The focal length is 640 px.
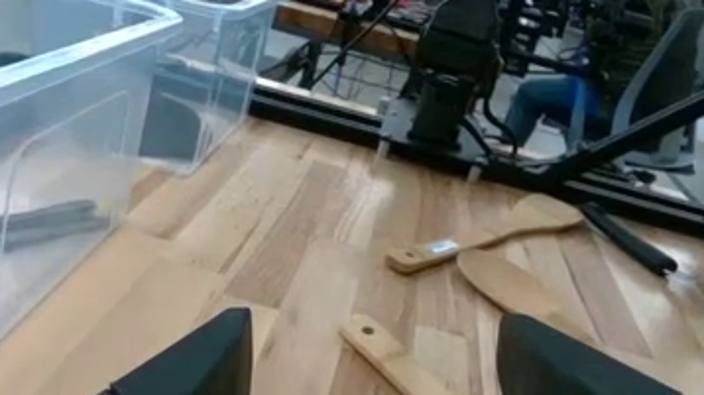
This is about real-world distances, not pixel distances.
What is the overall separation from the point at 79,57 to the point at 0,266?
11.6cm

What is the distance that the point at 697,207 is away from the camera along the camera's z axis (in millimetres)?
870

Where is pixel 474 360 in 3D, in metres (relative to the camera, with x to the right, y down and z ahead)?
(0.084, 0.113, 0.436)

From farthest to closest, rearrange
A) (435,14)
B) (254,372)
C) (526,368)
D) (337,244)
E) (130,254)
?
(435,14)
(337,244)
(130,254)
(254,372)
(526,368)

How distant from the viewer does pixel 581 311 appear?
55.0 cm

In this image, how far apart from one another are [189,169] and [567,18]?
6.494ft

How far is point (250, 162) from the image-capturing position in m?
0.686

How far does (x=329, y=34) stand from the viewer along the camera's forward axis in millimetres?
2380

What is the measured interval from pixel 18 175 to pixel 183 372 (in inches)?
10.78

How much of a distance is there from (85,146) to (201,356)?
0.329 meters

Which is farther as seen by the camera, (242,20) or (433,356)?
(242,20)

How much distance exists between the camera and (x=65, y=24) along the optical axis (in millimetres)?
467

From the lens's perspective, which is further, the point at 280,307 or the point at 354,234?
the point at 354,234

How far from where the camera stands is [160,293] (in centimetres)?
41.2

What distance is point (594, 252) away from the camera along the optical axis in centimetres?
68.5

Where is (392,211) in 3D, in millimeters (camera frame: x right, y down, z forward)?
(40, 15, 652)

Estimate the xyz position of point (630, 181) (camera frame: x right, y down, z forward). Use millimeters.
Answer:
(397, -21, 931)

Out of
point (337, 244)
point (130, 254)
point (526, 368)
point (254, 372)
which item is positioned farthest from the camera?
point (337, 244)

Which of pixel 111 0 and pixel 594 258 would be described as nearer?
pixel 111 0

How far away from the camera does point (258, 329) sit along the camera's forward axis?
0.406 m

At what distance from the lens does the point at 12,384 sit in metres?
0.305

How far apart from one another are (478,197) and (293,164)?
22.4 centimetres

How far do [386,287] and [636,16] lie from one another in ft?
5.405
